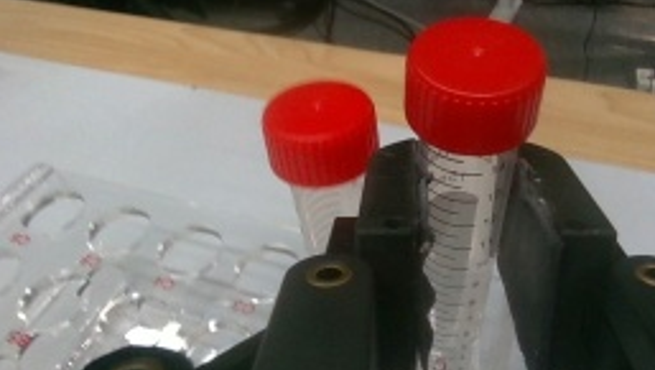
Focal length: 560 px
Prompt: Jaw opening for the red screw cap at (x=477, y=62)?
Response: Probably around 1.6 cm.

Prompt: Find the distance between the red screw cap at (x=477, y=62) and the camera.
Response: Around 6.7 cm.

